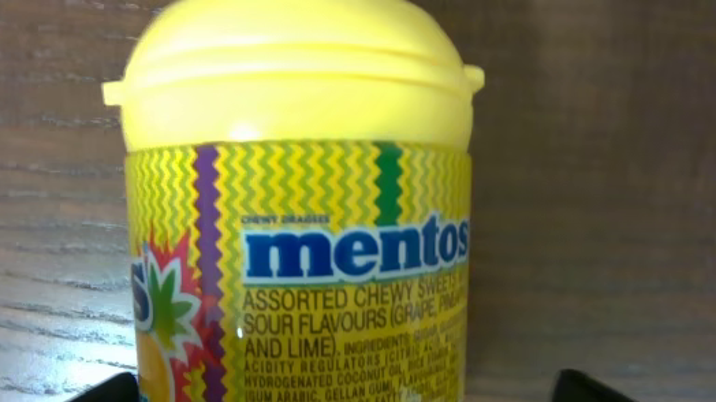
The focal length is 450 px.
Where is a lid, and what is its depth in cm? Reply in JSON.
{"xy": [215, 38], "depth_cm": 5.4}
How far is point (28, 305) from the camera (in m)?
0.11
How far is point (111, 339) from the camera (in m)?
0.11
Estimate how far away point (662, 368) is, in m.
0.11
